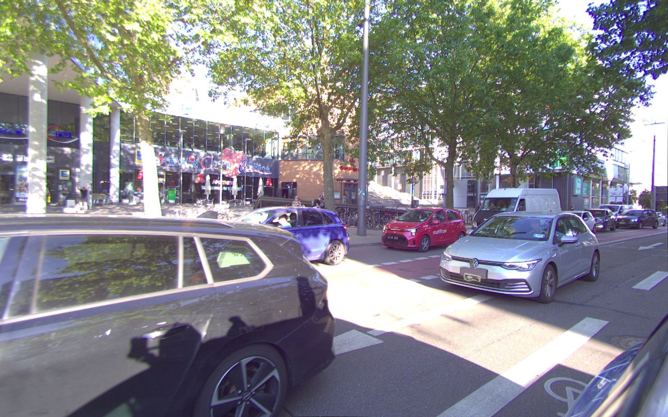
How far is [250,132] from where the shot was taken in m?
48.1

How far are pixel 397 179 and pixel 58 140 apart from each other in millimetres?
62490

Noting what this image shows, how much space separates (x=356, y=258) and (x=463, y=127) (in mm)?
14793

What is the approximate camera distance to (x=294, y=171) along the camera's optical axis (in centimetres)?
4560

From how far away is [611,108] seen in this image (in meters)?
26.7

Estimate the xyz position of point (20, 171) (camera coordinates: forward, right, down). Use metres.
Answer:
(27.71, -24.82, -2.55)

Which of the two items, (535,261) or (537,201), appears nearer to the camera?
(535,261)

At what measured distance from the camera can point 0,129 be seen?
27.9 meters

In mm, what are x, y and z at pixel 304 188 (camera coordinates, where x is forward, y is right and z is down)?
(45218, -3285, -1977)

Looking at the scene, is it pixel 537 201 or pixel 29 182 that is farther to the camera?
pixel 29 182

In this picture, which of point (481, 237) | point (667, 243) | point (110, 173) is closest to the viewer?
point (481, 237)

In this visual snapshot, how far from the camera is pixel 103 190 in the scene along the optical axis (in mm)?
34510

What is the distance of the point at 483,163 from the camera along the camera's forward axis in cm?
3842

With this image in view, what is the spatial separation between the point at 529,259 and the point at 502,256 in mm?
373

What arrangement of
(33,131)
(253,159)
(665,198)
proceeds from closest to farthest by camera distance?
(33,131) < (253,159) < (665,198)

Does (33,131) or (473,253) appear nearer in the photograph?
(473,253)

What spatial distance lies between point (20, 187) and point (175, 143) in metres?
15.2

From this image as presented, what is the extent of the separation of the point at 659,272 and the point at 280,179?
41.3 m

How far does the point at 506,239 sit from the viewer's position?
6096mm

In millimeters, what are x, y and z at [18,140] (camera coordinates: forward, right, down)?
(30677, -27598, -5458)

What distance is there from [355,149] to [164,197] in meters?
28.2

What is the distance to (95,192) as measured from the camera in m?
31.3

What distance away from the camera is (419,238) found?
1135 centimetres
